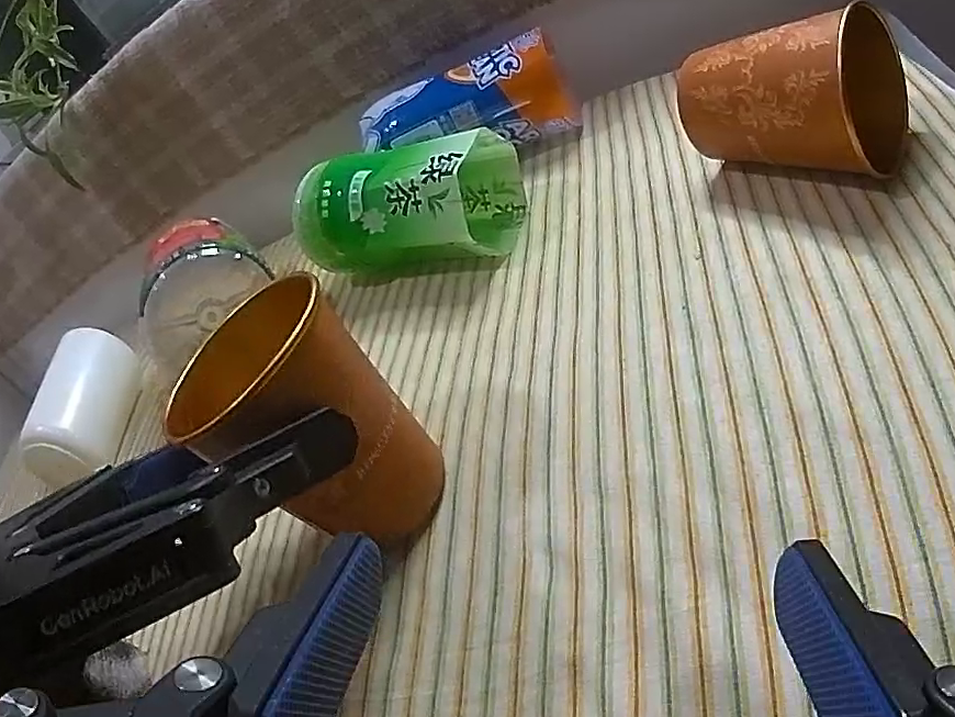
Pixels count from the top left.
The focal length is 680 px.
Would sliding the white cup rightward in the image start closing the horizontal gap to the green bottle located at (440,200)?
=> Yes
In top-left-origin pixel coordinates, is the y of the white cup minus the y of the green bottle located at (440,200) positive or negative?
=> Positive
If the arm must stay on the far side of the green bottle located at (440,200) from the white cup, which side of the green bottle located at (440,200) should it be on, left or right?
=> Right
